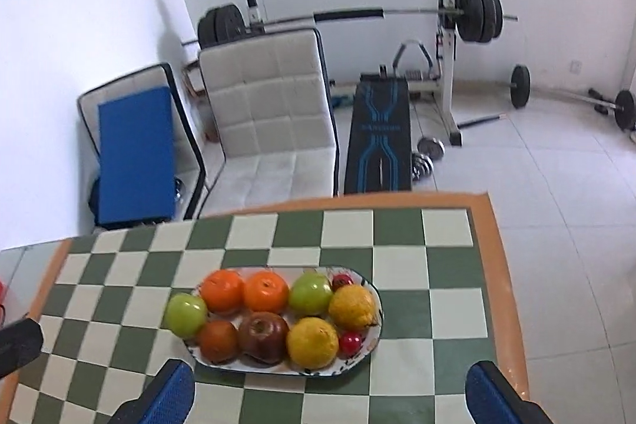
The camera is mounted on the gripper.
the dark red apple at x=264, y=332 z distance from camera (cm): 42.1
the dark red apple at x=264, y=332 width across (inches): 2.3
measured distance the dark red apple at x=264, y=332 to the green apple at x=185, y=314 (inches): 4.3
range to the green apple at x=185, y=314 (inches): 17.3
